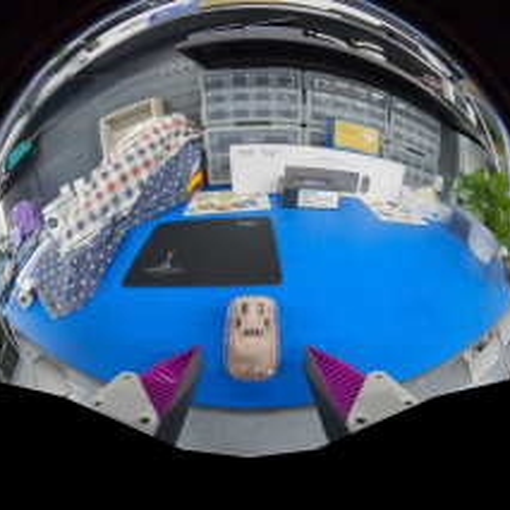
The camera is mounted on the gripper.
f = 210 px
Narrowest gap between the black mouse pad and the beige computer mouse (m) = 0.046
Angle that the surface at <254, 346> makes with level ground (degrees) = 4
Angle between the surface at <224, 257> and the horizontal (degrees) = 0
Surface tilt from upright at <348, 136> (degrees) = 0
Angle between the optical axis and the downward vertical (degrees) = 53
